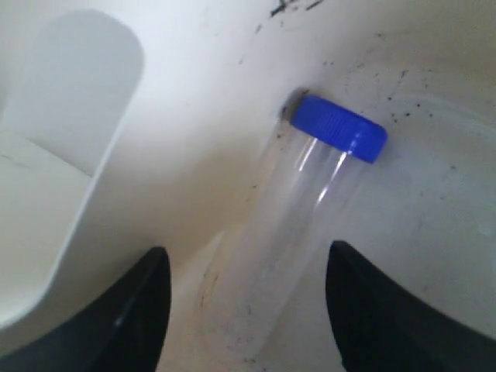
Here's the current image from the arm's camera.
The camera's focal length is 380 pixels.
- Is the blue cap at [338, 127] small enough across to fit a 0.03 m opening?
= yes
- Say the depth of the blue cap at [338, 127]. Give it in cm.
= 13.3
